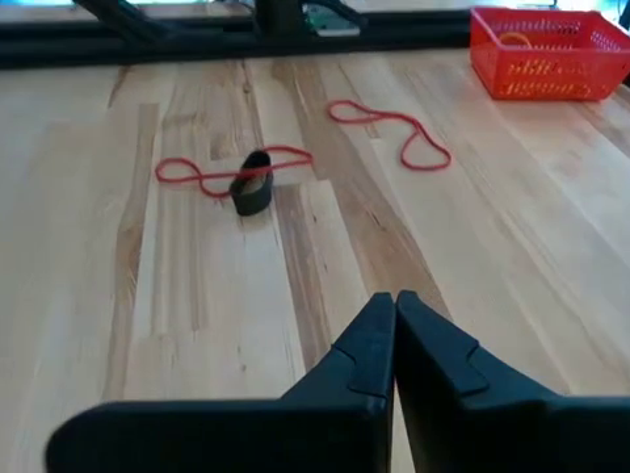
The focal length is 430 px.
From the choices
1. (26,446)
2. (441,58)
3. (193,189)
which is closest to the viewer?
(26,446)

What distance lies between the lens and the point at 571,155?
350mm

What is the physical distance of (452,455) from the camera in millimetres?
59

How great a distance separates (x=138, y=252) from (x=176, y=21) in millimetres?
326

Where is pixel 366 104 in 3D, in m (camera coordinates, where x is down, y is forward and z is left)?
(-0.127, 0.408, -0.051)

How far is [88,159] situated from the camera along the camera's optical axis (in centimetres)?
34.6

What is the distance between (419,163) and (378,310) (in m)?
0.273

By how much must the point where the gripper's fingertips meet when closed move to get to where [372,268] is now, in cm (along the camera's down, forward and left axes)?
(0.2, 15.9, -1.5)

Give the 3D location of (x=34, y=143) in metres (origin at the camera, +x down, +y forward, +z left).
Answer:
(-0.074, 0.359, 0.221)

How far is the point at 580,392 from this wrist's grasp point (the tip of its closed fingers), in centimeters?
16.5

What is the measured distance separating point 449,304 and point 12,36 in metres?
0.506

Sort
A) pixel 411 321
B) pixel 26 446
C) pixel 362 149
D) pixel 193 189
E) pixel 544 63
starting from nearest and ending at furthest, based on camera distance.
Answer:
1. pixel 411 321
2. pixel 26 446
3. pixel 193 189
4. pixel 362 149
5. pixel 544 63

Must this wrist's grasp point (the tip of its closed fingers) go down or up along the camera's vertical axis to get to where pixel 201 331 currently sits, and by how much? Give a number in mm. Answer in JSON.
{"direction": "down", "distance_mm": 33}

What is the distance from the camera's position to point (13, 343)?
235 mm

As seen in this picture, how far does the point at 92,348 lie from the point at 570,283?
0.280 meters

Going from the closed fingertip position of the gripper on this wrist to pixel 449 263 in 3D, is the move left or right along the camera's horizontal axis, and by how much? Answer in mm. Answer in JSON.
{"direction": "right", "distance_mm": 66}

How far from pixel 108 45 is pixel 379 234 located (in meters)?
0.357

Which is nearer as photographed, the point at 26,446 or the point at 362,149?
the point at 26,446

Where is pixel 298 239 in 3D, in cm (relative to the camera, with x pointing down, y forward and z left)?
(0.2, 28.4, 1.0)

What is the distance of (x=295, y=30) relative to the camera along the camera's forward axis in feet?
1.539

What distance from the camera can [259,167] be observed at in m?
0.311

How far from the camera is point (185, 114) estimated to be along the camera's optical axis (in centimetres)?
39.1

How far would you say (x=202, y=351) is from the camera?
0.752 feet

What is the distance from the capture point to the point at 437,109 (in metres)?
0.401

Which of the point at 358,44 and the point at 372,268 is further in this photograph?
the point at 358,44

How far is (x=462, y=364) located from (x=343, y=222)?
9.16 inches

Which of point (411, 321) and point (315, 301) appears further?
point (315, 301)
